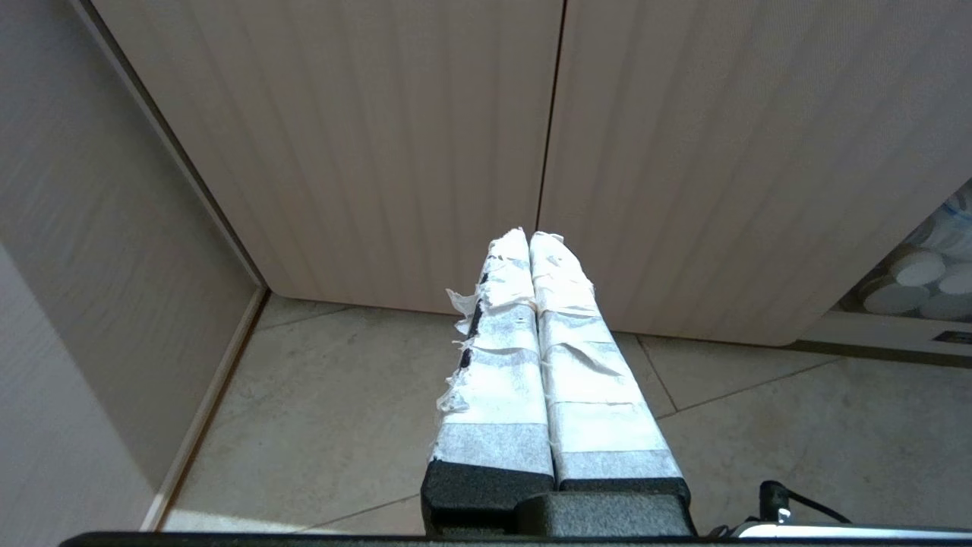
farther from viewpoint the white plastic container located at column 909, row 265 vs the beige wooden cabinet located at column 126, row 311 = The white plastic container.
